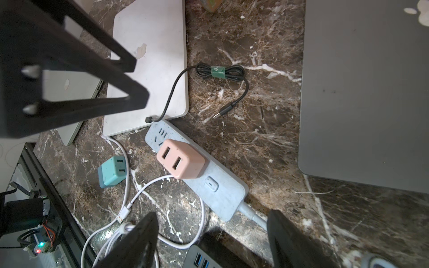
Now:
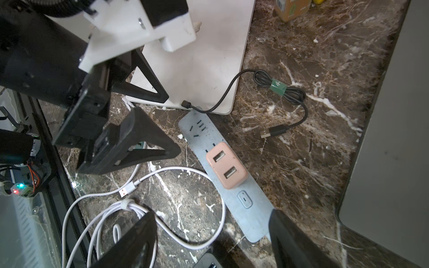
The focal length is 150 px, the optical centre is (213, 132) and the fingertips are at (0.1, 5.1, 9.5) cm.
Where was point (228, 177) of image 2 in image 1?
[177, 167]
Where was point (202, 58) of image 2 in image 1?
[153, 74]
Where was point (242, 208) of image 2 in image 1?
[211, 193]
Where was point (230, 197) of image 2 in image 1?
[199, 187]
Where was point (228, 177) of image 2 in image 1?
[176, 168]
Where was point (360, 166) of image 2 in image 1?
[305, 112]
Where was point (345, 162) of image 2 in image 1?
[295, 115]
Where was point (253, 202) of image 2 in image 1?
[218, 183]
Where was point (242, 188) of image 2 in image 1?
[207, 174]
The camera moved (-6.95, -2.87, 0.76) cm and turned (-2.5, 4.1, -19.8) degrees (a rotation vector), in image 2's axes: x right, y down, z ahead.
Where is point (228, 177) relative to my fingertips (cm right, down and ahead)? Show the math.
Match in image 1: (177, 167)
Lens distortion: small
Corrected for the turn = (177, 167) rotated by (2.5, -4.1, 19.8) degrees = (157, 145)
Disparity in x = 157 - 228 = -71 px
Pixels from centre = 157 - 213 = -56 px
Depth = (focal length × move right - pixels from centre × move ahead) / disparity = (150 × (-6.95) - (-56) × 0.76) / (-71) = (-1042.5 - (-42.56)) / (-71) = -999.94 / (-71) = 14.1 cm
Right of the camera ≈ 1.4 cm
Down from the camera ≈ 3.8 cm
Offset = (right, down, depth) - fingertips = (1.4, 3.8, 14.1) - (0.1, 5.1, 9.5) = (1.3, -1.3, 4.6) cm
If I closed now, would that point be between the fingertips? no
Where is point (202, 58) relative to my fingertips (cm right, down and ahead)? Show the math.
Match in image 1: (153, 74)
Lens distortion: small
Corrected for the turn = (153, 74) rotated by (2.5, -4.1, 19.8) degrees = (165, 45)
Disparity in x = 165 - 202 = -37 px
Pixels from centre = 165 - 213 = -48 px
Depth = (focal length × move right - pixels from centre × move ahead) / disparity = (150 × (-6.95) - (-48) × 0.76) / (-37) = (-1042.5 - (-36.48)) / (-37) = -1006.02 / (-37) = 27.2 cm
Right of the camera ≈ -2.0 cm
Down from the camera ≈ -12.5 cm
Offset = (right, down, depth) - fingertips = (-2.0, -12.5, 27.2) - (0.1, 5.1, 9.5) = (-2.1, -17.6, 17.7) cm
If I closed now, would that point be between the fingertips? no
